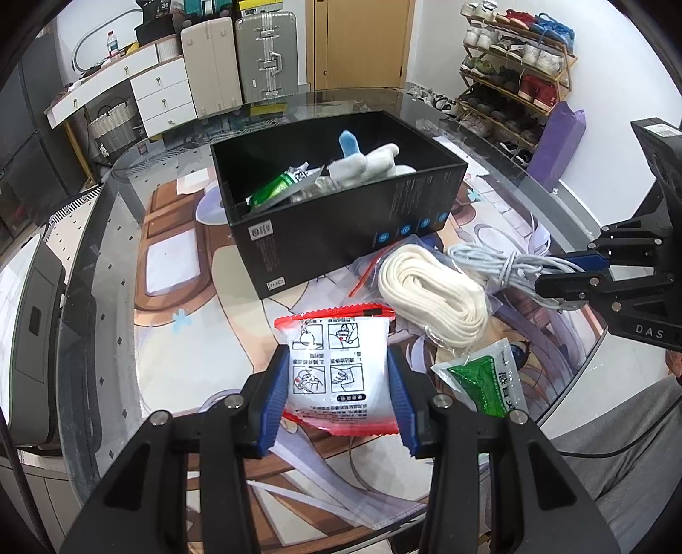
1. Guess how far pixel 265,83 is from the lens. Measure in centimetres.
approx. 116.7 cm
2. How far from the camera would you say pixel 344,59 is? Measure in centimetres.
approx. 155.5 cm
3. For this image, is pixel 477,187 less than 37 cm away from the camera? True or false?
true
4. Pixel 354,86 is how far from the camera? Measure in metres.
approx. 1.809 m
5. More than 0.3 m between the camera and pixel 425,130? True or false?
true
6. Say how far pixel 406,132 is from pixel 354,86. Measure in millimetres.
approx. 2252 mm
